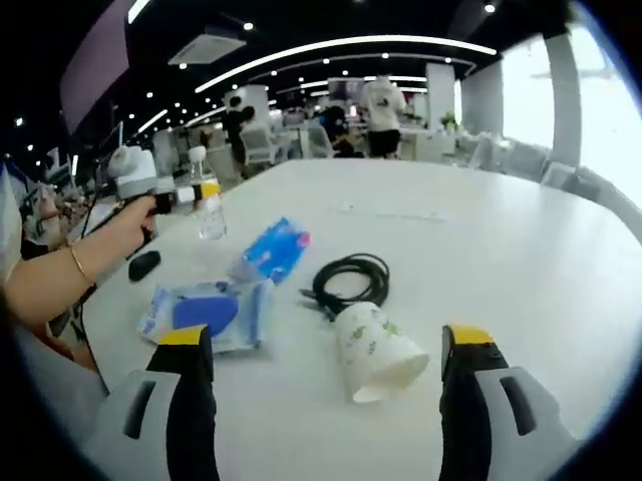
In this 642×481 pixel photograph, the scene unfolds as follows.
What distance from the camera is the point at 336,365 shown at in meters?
0.187

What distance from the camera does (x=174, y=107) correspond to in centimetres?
367.2

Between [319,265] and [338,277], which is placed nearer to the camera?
[338,277]

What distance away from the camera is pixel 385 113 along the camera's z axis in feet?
7.069

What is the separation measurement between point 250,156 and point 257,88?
2.963 meters

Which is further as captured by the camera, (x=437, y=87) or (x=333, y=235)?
(x=437, y=87)

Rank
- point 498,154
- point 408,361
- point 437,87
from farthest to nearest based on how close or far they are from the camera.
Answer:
point 437,87 > point 498,154 > point 408,361

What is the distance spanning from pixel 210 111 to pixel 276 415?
234.23 inches

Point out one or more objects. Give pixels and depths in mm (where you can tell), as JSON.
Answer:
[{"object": "white table", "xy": [482, 230], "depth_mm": 360}, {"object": "paper cup", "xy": [378, 351], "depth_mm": 139}, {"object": "coiled black cable", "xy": [346, 281]}, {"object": "black mouse", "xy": [143, 264], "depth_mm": 335}, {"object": "blue packet", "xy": [274, 249], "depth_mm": 342}]

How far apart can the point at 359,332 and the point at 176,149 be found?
18.419 ft

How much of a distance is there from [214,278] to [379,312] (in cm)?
27.5

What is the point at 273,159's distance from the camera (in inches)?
109.46

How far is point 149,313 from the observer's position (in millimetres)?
246

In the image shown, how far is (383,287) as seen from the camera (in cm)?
26.6

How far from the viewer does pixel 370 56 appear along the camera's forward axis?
3540 mm

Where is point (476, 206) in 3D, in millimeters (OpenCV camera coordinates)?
(401, -78, 457)

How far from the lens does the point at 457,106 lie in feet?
12.295

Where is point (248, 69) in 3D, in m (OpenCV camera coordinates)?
(-1.800, -3.905, 3.599)
